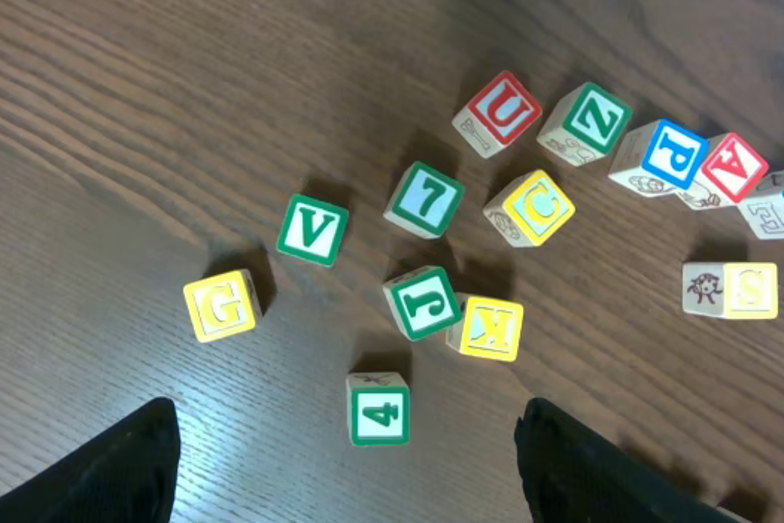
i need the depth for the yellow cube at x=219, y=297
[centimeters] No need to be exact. The camera is 24 cm from the yellow cube at x=219, y=297.
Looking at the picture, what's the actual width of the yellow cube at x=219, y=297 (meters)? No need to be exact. About 0.03 m, judging by the image.
